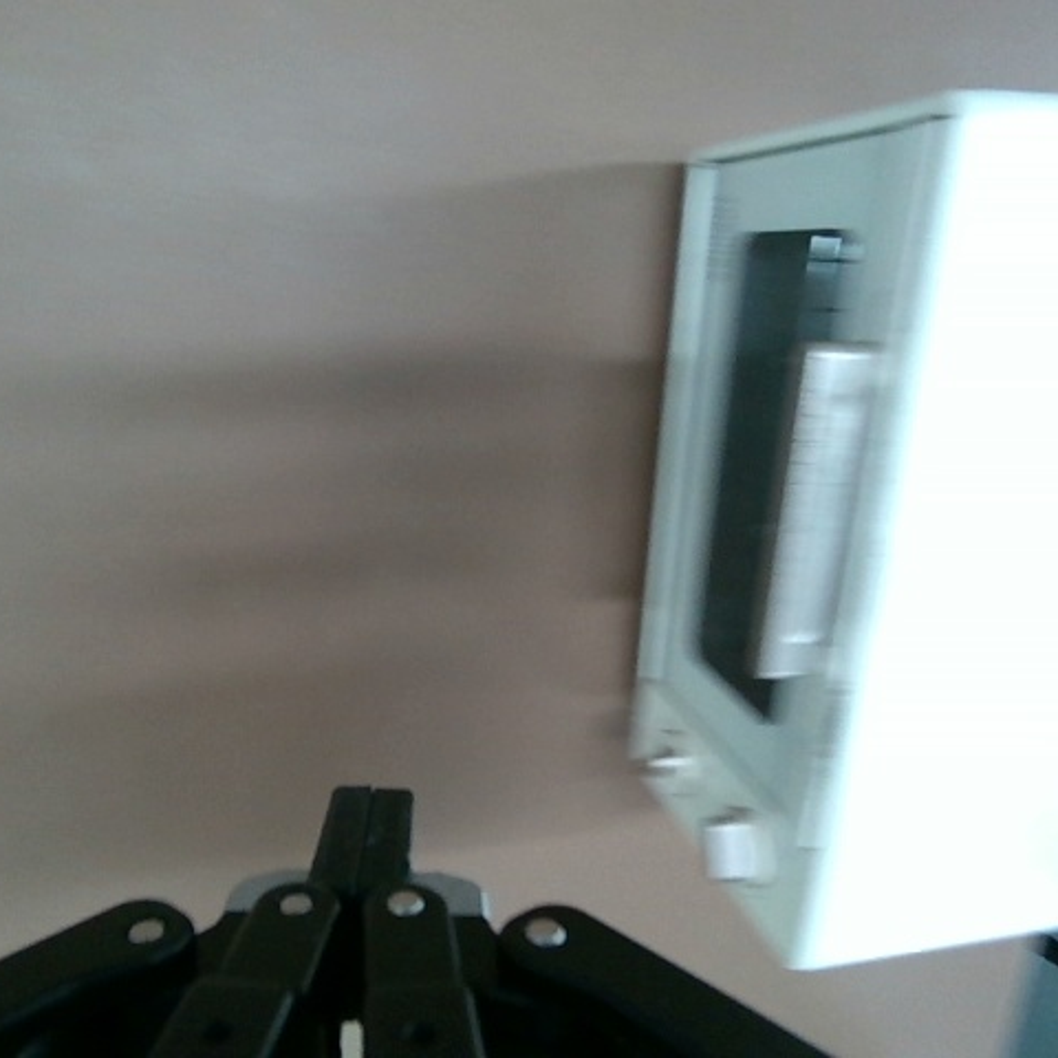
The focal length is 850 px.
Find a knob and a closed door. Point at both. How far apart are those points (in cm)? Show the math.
Knob: pixel (732, 847), depth ≈ 41.0 cm
Closed door: pixel (713, 441), depth ≈ 43.6 cm
Offset across the image ≈ 20.0 cm
Depth offset = 43.6 - 41.0 = 2.6 cm
Total distance = √(offset across the image² + depth offset²) = √(20.0² + 2.6²) = 20.2 cm
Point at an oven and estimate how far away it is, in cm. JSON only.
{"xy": [977, 549], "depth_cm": 32.0}
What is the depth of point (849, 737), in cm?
34.0
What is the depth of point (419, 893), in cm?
11.1
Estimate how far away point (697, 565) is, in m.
0.461
